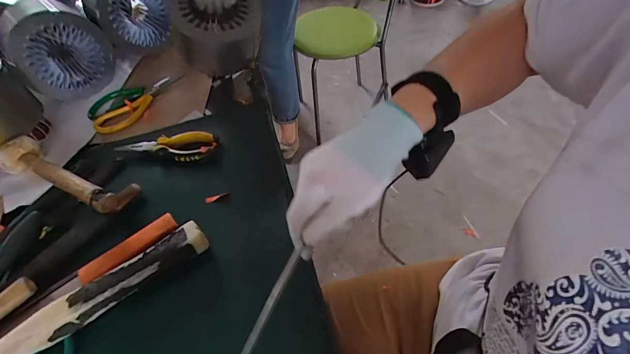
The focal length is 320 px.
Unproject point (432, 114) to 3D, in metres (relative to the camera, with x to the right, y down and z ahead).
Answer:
(0.113, -0.059, 0.310)

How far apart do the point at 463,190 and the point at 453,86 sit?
3.557 ft

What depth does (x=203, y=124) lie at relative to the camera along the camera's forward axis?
53.6cm

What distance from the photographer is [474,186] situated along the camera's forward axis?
4.313 feet

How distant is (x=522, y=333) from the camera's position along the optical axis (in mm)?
280

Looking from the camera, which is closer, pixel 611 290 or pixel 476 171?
pixel 611 290

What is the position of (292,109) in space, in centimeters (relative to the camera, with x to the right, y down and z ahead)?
(-10.8, -31.6, 152.3)

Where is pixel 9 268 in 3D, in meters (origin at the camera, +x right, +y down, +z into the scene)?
(-0.366, 0.110, 0.388)

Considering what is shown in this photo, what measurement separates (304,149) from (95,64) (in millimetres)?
1064

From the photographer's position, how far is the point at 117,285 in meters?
0.34

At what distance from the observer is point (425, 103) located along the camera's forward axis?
312 mm

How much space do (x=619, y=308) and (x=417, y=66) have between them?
6.365 feet

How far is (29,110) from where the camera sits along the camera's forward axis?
0.55 metres

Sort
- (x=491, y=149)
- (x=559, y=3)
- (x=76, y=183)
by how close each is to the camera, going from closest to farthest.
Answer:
(x=559, y=3), (x=76, y=183), (x=491, y=149)

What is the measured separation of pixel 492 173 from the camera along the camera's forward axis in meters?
1.33

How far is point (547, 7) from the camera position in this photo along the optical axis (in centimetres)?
29.0

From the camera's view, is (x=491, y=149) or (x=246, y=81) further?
(x=491, y=149)

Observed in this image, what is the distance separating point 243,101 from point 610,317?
0.52 m

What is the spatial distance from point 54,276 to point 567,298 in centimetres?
56.3

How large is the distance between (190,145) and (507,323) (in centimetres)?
44.2

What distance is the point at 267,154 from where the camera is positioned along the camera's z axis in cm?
48.3

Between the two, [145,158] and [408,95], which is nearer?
[408,95]

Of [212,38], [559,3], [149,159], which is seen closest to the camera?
[559,3]
